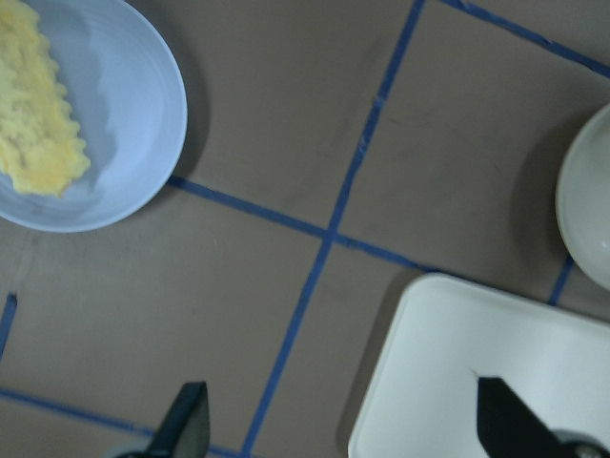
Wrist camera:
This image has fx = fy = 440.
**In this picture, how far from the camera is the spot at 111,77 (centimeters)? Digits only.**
37.3

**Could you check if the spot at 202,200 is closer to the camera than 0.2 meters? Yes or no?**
No.

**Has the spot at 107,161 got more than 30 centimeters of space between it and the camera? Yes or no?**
Yes.

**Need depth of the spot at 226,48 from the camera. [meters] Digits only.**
0.384

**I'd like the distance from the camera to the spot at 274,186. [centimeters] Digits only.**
40.3

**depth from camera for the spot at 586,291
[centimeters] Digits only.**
44.7

